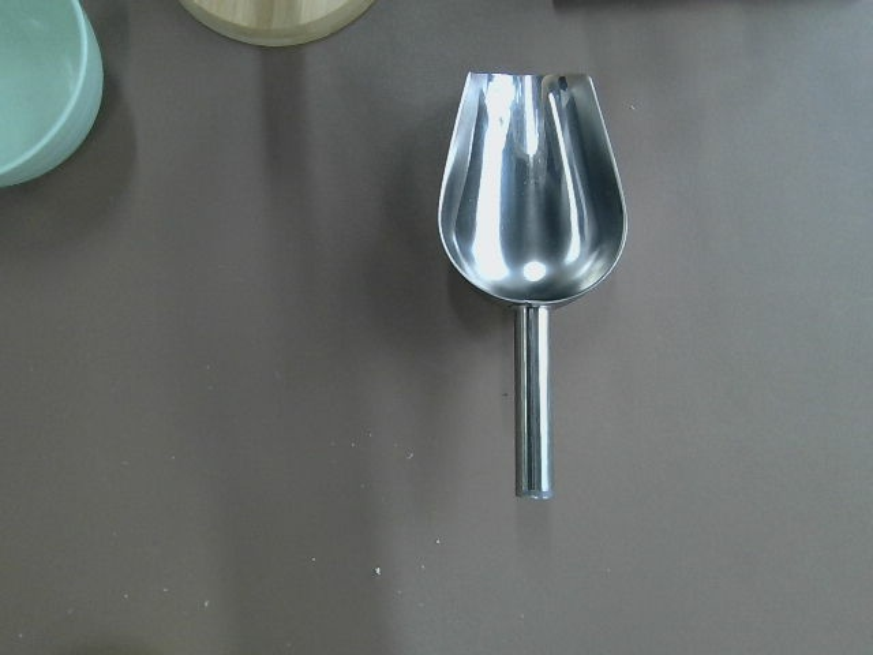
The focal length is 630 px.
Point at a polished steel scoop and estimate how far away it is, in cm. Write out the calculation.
Pixel: (535, 246)
Edges: (525, 495), (536, 75)
Apparent span = sqrt((536 - 525)**2 + (495 - 75)**2) = 420 px
True span ~ 23.4 cm
Depth = focal length * true span / apparent span = 630 * 23.4 / 420 = 35.1 cm
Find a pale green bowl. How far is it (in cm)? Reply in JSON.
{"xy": [55, 96], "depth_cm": 36.7}
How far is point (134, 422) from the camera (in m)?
0.36
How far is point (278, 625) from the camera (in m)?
0.35
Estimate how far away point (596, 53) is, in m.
0.38
